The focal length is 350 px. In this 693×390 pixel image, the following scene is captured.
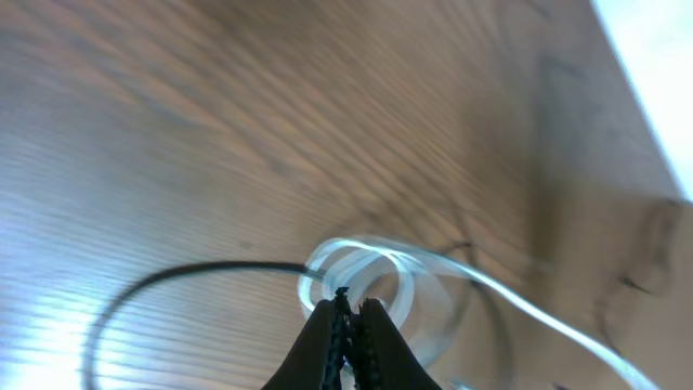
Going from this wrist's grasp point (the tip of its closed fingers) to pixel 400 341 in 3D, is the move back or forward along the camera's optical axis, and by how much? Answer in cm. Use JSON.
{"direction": "back", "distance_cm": 2.4}

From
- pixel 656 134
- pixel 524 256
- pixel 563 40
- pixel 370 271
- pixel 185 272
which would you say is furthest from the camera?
pixel 656 134

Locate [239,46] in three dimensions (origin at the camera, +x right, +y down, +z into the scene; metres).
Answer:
(-0.071, -0.097, 0.226)

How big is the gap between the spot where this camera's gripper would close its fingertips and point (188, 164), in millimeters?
177

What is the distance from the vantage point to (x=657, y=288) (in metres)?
0.783

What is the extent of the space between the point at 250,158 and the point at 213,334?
0.452ft

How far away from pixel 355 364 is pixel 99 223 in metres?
0.203

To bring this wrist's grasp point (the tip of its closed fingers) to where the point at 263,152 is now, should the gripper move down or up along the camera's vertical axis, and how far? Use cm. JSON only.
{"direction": "up", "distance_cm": 6.5}

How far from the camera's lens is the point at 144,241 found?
226 mm

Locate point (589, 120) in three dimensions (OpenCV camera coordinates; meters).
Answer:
(0.332, -0.104, 0.482)

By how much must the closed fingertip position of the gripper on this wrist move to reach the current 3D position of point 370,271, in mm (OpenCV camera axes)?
(21, 39, 242)

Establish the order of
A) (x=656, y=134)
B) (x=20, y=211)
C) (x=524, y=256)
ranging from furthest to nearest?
(x=656, y=134) > (x=524, y=256) > (x=20, y=211)

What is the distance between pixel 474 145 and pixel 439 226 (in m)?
0.093

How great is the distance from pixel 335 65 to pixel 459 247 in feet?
0.811

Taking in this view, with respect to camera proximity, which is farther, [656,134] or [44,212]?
[656,134]

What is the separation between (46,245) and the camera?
7.84 inches

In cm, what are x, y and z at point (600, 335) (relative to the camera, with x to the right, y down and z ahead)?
(51.9, 28.9, 72.0)

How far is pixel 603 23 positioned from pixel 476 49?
23.5 centimetres

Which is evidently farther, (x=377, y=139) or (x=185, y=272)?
(x=377, y=139)

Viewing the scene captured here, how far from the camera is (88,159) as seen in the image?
0.654 feet

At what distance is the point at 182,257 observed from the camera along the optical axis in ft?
0.791

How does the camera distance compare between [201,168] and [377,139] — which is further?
[377,139]

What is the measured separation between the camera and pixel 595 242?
59.0 cm

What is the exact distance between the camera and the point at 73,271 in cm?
20.9

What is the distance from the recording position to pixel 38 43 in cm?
17.6

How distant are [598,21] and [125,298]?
57.4cm

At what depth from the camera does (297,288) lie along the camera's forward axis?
29.8 cm
